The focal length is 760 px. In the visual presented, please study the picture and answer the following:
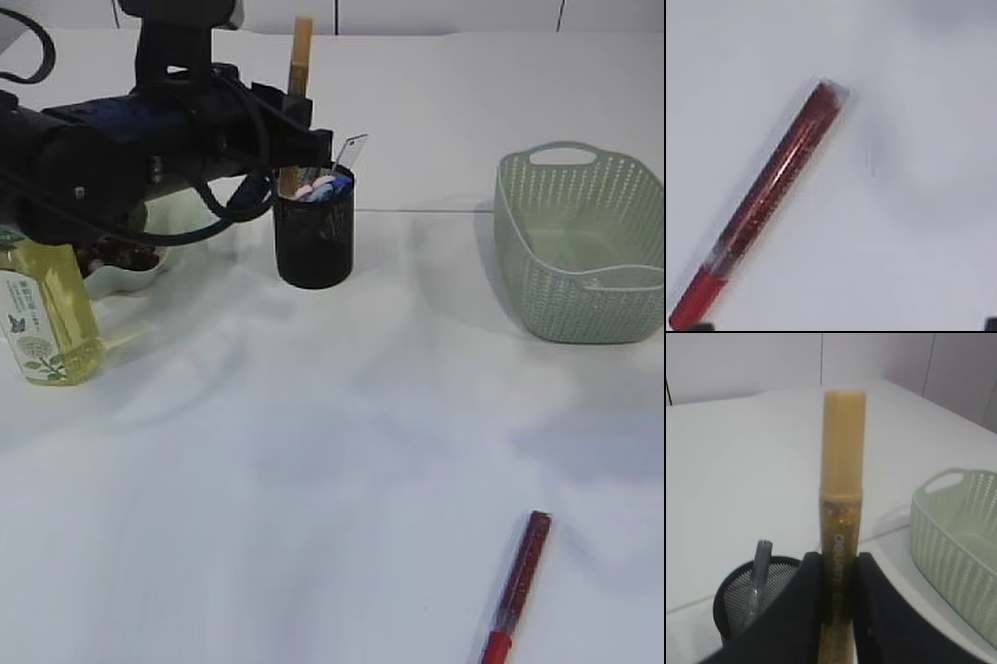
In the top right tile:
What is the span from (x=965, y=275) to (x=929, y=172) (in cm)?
4.6

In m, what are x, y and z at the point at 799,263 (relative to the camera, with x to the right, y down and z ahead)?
(-0.015, 0.044, 0.341)

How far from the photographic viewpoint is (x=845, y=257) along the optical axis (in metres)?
0.335

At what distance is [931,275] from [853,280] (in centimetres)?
3.5

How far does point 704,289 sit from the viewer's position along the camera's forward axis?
340 mm

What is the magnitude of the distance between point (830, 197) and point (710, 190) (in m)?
0.056

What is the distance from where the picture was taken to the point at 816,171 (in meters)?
0.334

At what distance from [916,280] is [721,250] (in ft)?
0.284

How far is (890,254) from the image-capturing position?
330mm

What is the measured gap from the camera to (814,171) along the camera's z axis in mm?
334

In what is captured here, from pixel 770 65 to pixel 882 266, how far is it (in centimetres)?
10.0

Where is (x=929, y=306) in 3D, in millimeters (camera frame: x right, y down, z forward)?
(42, 61, 328)

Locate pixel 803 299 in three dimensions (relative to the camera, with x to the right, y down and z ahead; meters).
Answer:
(-0.013, 0.060, 0.342)

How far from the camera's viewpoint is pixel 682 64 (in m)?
0.343

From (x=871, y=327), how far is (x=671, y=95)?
0.137 metres

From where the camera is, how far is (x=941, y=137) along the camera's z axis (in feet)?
1.045

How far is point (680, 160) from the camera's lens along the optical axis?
1.144 feet

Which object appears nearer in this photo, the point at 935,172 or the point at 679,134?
the point at 935,172

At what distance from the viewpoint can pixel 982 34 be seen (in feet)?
1.016
